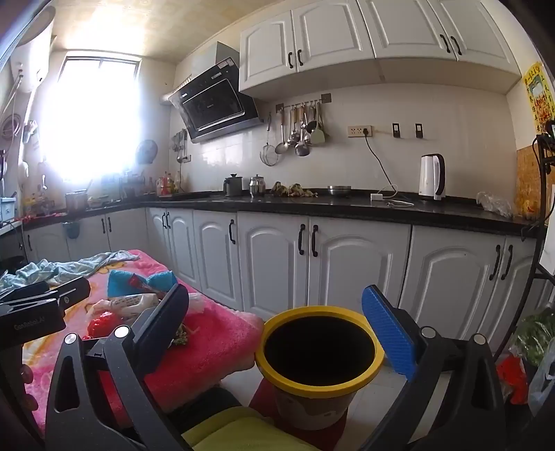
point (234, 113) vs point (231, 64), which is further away Point (234, 113).
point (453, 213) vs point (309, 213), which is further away Point (309, 213).
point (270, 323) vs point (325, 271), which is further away Point (325, 271).
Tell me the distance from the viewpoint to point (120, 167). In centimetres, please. 185.0cm.
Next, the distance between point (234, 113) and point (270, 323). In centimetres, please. 157.9cm.
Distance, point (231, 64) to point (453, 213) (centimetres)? 156.2cm.
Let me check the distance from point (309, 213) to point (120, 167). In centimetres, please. 222.7cm.
